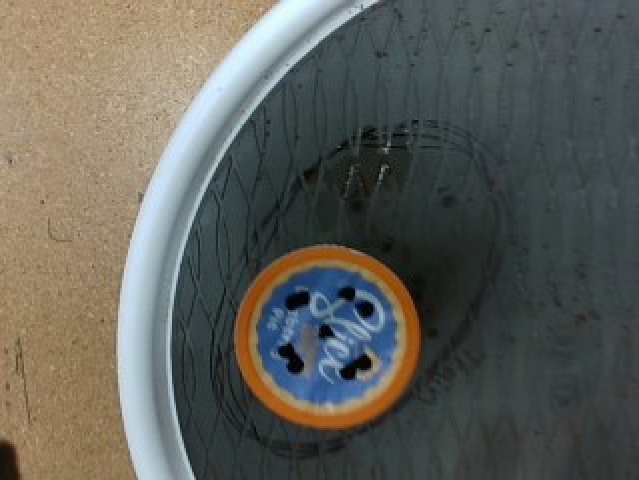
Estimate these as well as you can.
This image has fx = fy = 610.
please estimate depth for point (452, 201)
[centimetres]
20.3 centimetres
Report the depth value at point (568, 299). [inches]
8.1 inches
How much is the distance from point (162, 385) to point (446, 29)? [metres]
0.151 metres
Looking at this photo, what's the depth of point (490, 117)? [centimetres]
19.8 centimetres
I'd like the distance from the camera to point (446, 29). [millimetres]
194 millimetres
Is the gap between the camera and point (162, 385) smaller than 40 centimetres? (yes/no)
yes
